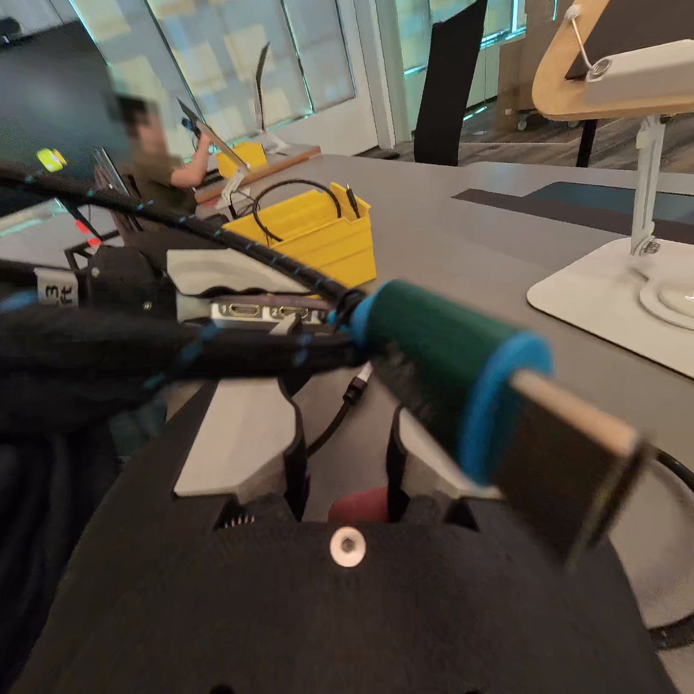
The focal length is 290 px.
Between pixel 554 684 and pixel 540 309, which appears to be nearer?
pixel 554 684

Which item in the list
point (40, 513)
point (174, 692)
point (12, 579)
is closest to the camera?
point (174, 692)

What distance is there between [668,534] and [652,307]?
18.9 cm

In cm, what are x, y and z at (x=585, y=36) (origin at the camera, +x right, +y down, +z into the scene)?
(18.2, -23.8, 22.3)

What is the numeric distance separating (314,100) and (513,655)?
17.770 feet

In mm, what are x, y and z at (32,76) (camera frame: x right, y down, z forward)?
(-2460, -2112, 2277)

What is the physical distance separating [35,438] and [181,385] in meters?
0.132

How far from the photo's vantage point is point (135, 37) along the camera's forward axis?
10.510 ft

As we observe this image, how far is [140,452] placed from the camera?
6.9 centimetres

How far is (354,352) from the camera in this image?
0.076 meters

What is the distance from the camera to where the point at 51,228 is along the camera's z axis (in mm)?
3364

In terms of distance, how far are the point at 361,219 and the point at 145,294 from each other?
26.9 centimetres

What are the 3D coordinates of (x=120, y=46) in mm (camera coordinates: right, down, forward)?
(-2482, -3299, 3193)

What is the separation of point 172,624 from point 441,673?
3.7cm

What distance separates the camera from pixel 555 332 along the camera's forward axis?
270mm

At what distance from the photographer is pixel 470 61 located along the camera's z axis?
889 mm

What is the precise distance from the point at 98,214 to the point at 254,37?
2.877 metres

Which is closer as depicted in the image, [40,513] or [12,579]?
[12,579]

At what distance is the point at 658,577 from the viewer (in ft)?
0.470

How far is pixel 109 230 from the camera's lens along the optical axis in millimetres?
3047

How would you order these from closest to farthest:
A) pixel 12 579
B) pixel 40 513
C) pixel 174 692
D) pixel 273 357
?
pixel 174 692
pixel 273 357
pixel 12 579
pixel 40 513

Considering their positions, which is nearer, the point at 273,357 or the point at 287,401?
the point at 273,357

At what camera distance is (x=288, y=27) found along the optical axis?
364.3cm
